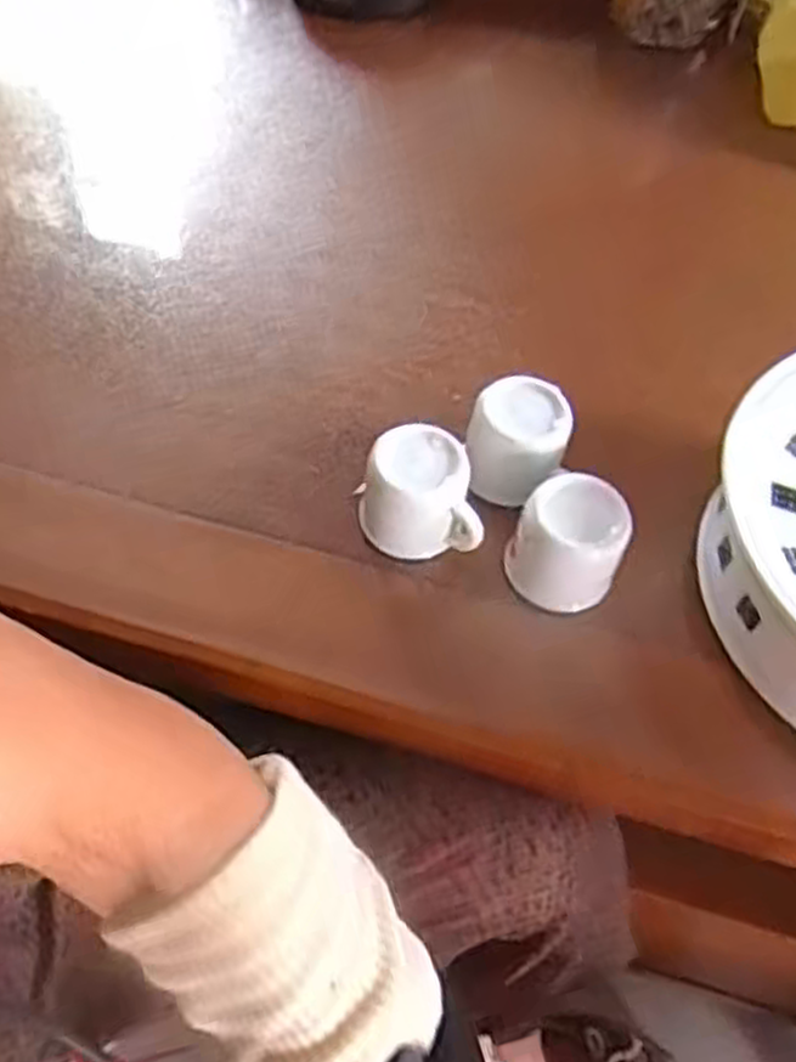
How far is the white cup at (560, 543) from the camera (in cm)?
45.6
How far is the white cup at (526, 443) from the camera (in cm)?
48.6
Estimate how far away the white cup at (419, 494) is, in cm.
47.1
